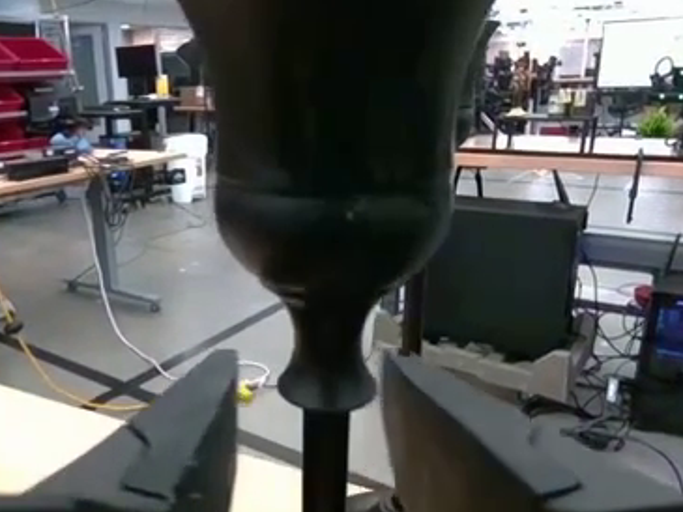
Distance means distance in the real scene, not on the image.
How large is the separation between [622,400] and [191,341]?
5.604ft

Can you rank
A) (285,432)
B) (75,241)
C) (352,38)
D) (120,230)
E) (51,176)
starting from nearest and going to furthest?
(352,38) < (285,432) < (51,176) < (75,241) < (120,230)

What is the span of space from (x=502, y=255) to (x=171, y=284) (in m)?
1.90

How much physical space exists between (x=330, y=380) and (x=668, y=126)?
2.64 metres

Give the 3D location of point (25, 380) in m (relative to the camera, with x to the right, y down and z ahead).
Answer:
(-1.292, 0.509, 2.300)

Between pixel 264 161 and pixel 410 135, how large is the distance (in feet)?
0.07

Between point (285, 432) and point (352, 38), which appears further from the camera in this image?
point (285, 432)

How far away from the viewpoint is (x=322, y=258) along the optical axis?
9.2 centimetres

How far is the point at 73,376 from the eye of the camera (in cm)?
235.4

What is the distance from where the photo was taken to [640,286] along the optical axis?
2.42 meters

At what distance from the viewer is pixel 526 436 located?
0.07m

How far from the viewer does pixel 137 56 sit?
5.17 m

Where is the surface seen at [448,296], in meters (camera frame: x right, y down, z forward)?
(0.387, 0.154, 2.373)

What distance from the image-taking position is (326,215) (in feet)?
0.29

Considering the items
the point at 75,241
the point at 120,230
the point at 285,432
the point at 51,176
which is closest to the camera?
the point at 285,432

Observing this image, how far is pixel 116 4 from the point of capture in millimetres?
5203

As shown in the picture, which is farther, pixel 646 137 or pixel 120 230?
pixel 120 230

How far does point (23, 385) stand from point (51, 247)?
6.657 feet

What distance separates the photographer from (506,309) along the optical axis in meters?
2.31

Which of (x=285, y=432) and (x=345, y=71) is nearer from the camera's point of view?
(x=345, y=71)

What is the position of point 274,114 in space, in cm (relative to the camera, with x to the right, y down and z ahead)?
(-1.0, -2.0, 8.8)

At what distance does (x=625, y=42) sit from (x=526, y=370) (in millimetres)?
2260

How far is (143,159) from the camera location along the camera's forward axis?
2.86 m
